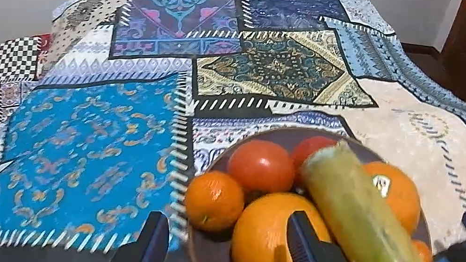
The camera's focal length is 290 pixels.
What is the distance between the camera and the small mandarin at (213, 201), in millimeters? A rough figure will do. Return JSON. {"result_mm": 169}
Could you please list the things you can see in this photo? I can see orange citrus fruits, red tomatoes, a long yellow-green item that may be a banana, a dark plate, a patchwork cloth and dark gripper fingers.
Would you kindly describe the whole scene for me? A dark round plate piled with produce sits on a surface covered by a colourful patchwork cloth. The cloth has blue, cream and dark patterned patches with striped borders. Dark gripper fingers reach in from the bottom edge of the photo.
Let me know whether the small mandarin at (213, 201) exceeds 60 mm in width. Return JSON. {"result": false}
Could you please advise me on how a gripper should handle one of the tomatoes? Grip it gently around its sides with light, even pressure so that the soft skin doesn't bruise or split.
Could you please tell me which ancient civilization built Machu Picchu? Machu Picchu was built by the Inca civilization in the fifteenth century.
